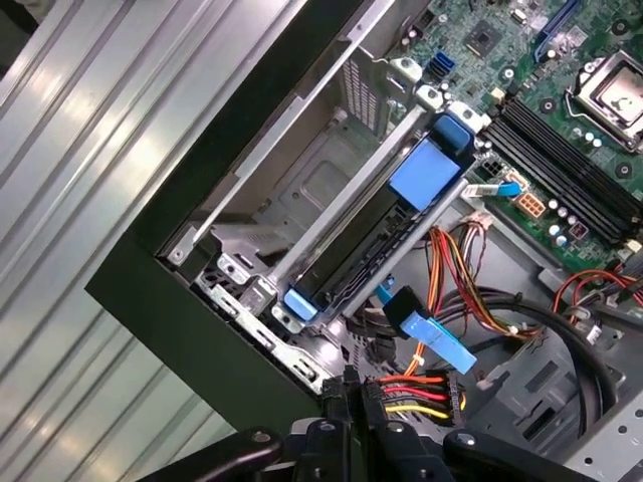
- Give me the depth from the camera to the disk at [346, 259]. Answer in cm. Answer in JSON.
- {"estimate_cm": 19}
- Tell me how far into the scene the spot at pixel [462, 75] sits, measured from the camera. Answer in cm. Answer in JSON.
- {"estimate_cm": 31}
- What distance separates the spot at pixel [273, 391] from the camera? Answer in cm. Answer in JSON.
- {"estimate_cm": 18}
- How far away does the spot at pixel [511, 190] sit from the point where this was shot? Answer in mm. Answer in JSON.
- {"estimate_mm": 267}
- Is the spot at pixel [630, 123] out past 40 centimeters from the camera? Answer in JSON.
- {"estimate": false}
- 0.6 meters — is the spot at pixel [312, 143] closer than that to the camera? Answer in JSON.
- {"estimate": true}
